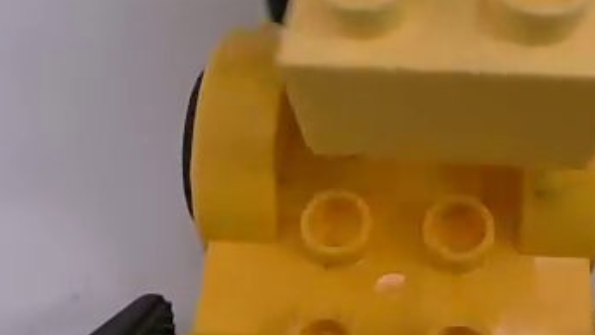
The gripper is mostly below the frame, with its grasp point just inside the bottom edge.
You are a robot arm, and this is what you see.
What is the separation between the fingertips and the pale yellow two-by-two brick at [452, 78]? approx. 4.8 cm
